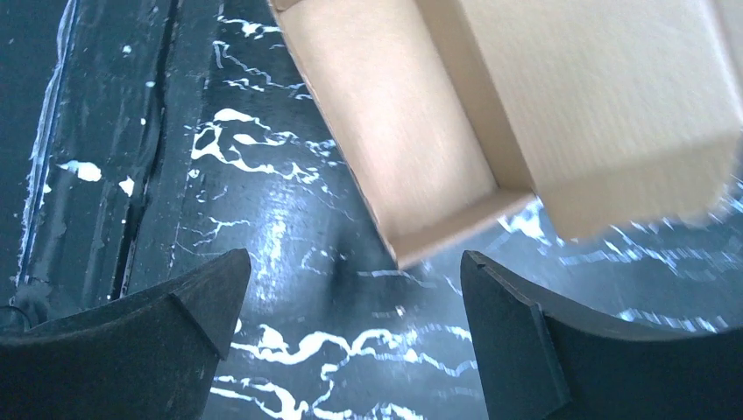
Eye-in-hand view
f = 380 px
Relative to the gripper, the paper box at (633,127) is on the right.
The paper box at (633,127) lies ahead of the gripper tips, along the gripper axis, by 1.9 in.
